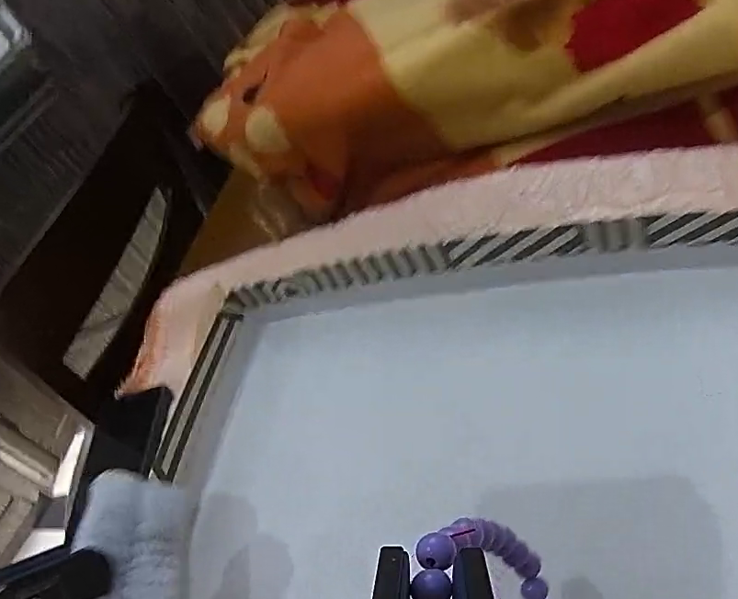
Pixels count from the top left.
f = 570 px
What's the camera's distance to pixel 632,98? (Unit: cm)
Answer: 28.6 centimeters
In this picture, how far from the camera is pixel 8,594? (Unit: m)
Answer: 0.144 meters
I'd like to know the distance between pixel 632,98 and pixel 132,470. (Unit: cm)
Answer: 38.2 centimeters
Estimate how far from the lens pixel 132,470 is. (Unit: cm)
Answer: 33.9 centimeters
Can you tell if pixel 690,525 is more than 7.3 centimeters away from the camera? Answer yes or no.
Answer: yes
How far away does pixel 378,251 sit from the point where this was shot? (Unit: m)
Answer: 0.337 meters
